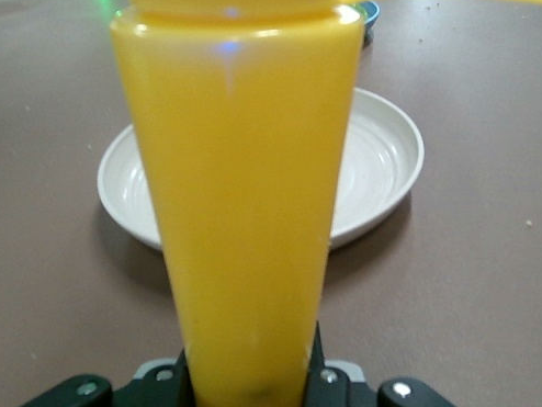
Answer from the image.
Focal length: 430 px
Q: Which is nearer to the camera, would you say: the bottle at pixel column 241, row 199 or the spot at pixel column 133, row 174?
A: bottle at pixel column 241, row 199
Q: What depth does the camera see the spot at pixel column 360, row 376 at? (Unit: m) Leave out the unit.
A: 0.143
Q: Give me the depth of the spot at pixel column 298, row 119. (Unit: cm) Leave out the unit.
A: 6.0
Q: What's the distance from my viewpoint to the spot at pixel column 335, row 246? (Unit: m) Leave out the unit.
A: 0.200
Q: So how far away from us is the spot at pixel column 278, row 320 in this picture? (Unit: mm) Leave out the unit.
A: 87
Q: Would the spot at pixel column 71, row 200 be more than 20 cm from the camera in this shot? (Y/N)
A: Y.
